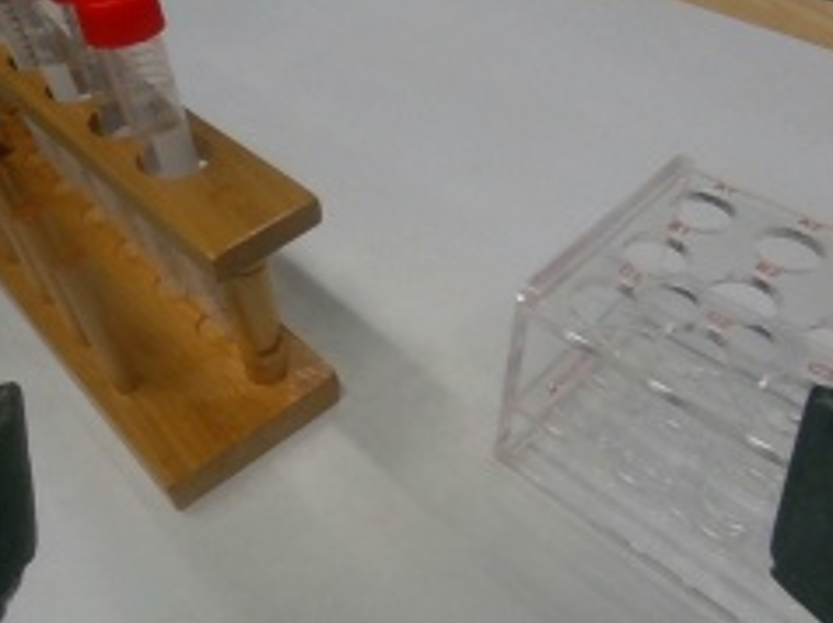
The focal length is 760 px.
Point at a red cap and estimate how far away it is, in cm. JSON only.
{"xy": [117, 5], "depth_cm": 18.2}
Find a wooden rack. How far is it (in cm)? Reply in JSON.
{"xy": [99, 243], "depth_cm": 30.8}
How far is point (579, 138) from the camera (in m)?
0.355
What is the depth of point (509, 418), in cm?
22.5
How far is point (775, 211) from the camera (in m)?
0.206
